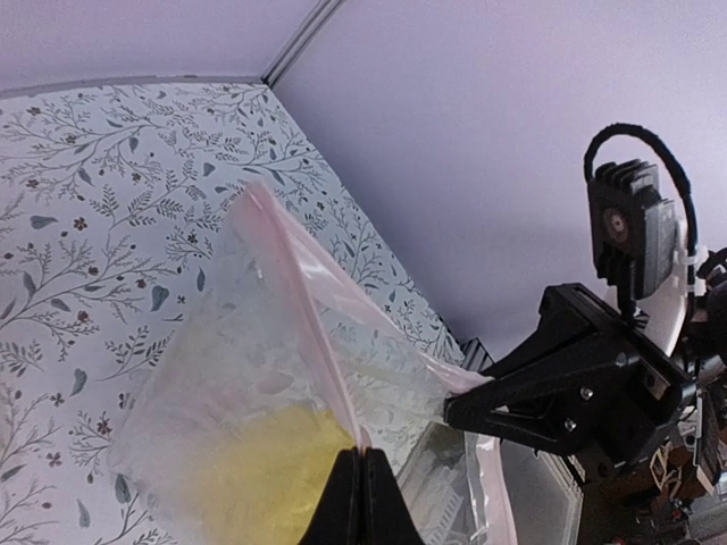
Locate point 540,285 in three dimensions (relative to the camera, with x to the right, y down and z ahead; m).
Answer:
(0.338, 0.034, 0.674)

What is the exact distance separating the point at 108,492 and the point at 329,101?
2.510 feet

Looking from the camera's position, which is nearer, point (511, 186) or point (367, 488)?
point (367, 488)

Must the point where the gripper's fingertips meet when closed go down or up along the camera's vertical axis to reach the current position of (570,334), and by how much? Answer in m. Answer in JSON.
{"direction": "up", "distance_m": 0.020}

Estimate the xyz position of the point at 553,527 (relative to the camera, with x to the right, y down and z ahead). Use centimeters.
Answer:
(42.6, 57.1, 64.6)

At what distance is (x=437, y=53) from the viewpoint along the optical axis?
0.626 m

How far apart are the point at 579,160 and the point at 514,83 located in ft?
0.569

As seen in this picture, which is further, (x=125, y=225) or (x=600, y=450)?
(x=125, y=225)

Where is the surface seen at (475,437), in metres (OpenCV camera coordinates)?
(0.054, 0.080, 0.165)

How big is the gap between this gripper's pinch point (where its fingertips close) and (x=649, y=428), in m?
0.138

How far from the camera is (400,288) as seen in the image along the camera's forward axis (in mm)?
696

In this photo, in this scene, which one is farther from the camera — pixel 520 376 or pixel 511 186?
pixel 511 186

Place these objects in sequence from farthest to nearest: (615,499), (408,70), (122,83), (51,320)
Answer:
(615,499), (408,70), (122,83), (51,320)

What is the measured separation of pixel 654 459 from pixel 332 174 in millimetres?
3819

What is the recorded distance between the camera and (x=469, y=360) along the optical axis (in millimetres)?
734

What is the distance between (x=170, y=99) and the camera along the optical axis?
541 millimetres

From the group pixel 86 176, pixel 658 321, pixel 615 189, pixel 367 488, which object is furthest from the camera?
pixel 86 176

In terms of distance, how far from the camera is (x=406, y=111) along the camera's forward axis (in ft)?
2.276

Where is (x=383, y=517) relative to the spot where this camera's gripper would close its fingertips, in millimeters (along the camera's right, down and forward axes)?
(4, -5, -31)

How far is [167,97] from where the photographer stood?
538 millimetres

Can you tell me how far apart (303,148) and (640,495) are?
4081mm

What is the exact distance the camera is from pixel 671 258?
0.415 feet

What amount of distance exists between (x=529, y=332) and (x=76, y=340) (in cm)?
74.0

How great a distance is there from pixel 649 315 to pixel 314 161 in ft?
2.153

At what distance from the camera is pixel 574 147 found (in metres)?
0.565

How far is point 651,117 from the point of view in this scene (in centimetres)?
48.0

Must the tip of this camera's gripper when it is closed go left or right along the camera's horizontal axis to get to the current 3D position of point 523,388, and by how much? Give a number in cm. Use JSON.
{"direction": "right", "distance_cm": 6.9}
